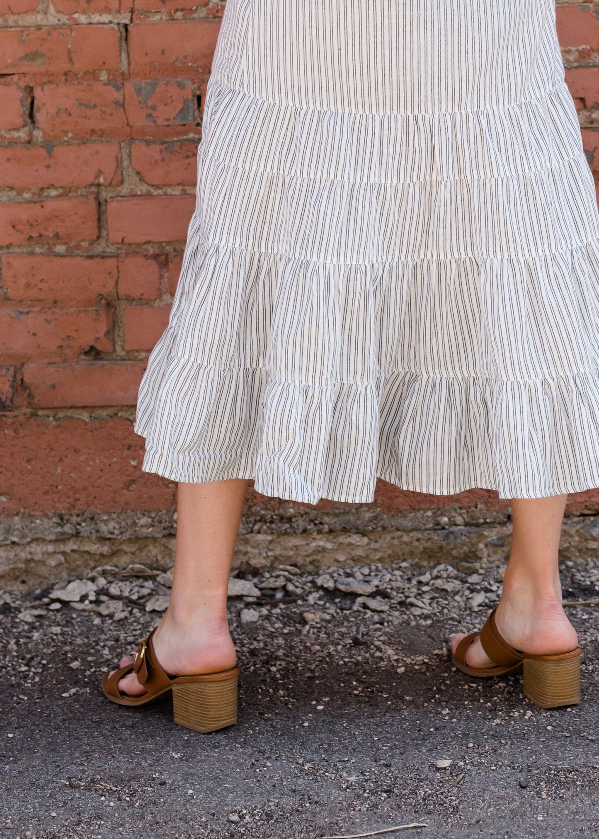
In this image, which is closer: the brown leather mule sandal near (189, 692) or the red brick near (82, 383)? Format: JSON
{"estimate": "brown leather mule sandal"}
